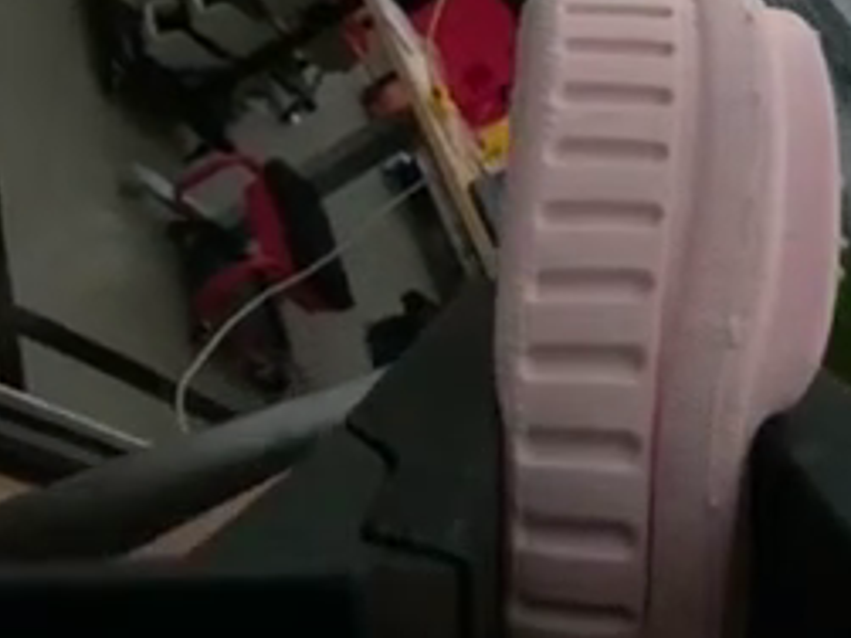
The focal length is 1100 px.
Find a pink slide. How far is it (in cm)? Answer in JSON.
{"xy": [673, 232], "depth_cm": 8.1}
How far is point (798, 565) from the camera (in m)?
0.068
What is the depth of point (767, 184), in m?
0.082
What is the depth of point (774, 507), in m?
0.071
